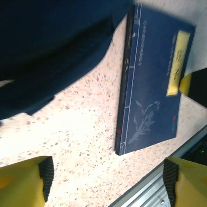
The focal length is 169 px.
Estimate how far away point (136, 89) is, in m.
0.212
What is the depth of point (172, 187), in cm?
8.1
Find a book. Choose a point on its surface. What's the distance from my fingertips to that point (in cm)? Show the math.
Where the fingertips would meet: at (107, 165), depth: about 9.3 cm
Book: at (152, 82), depth: about 22.7 cm
Ahead = object depth - fingertip depth = 22.7 - 9.3 = 13.4 cm
Right of the fingertips: about 6.3 cm
Down from the fingertips: about -6.3 cm
Total distance = sqrt(ahead^2 + right^2 + down^2) = sqrt(13.4^2 + 6.3^2 + (-6.3)^2) = 16.1 cm
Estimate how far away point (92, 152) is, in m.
0.207
